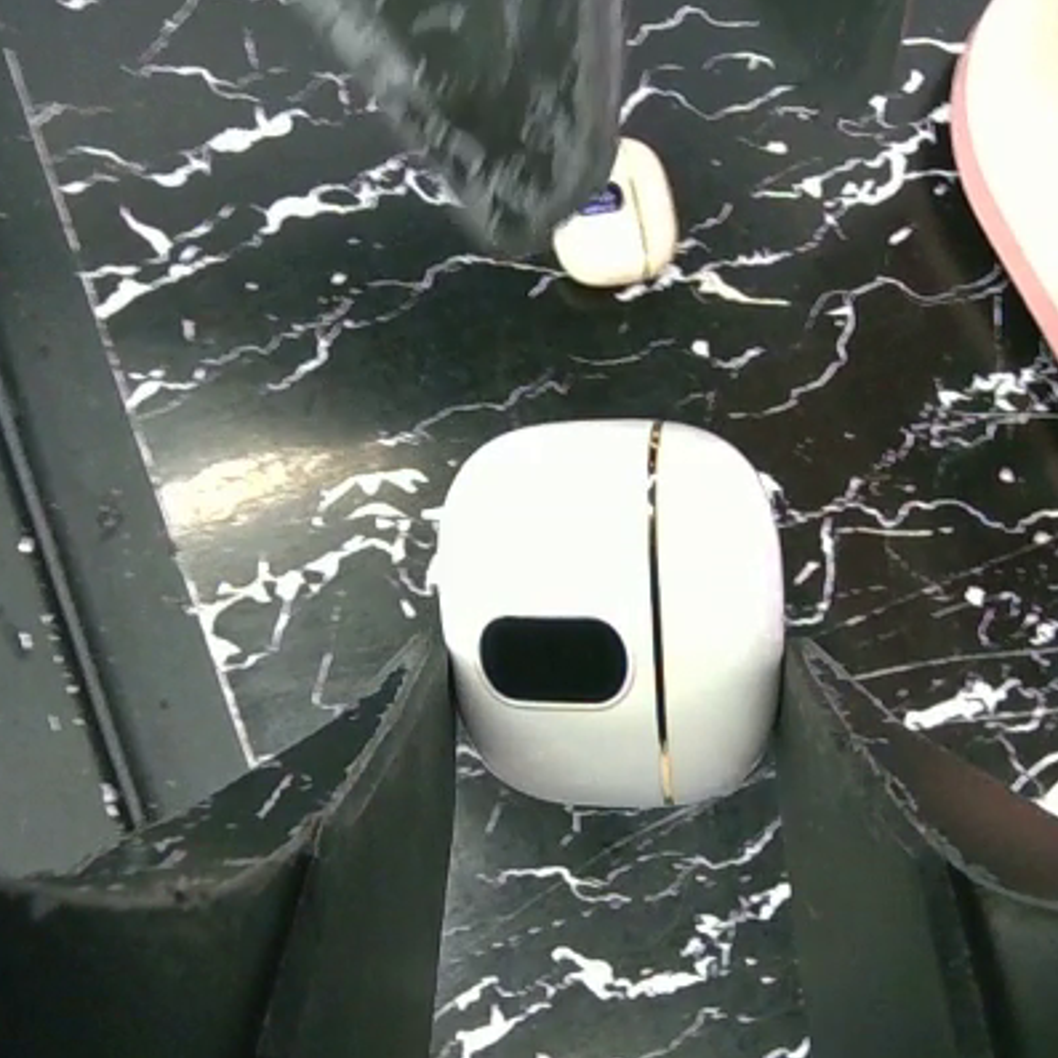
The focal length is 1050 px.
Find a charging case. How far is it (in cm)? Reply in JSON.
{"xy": [614, 600], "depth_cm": 12.6}
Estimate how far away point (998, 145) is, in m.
0.390
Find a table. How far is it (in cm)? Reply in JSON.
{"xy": [305, 401], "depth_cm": 36.3}
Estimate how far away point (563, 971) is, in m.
0.340
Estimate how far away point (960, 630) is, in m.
0.382
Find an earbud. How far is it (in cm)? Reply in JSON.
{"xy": [616, 227], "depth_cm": 36.7}
